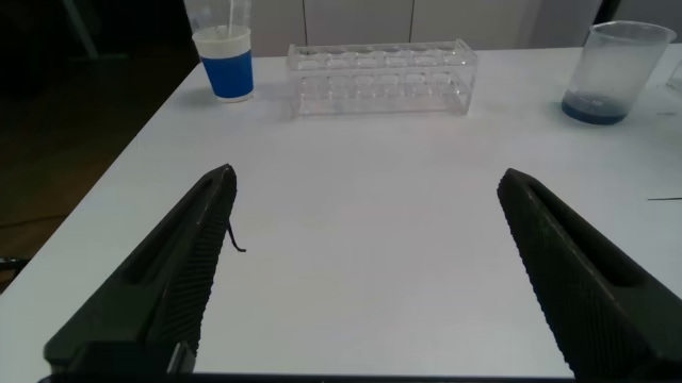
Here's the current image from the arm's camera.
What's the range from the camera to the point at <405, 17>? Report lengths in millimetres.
1262 mm

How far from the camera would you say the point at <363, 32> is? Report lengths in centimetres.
129.0 cm

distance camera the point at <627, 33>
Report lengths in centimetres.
39.5 cm

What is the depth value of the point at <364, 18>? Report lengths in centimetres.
125.6 cm

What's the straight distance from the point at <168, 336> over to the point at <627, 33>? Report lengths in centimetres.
53.7 cm

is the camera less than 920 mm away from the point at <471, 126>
yep

